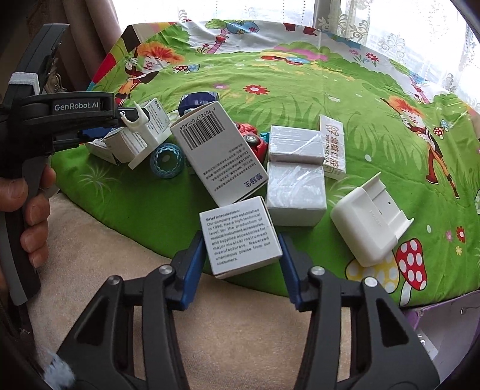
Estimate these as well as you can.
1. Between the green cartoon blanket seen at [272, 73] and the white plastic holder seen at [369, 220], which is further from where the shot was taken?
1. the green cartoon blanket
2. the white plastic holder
1
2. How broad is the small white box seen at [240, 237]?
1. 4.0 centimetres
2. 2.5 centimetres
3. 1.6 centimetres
1
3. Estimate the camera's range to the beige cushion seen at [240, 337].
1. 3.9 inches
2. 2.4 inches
1
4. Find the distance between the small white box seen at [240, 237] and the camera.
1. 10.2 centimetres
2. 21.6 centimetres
1
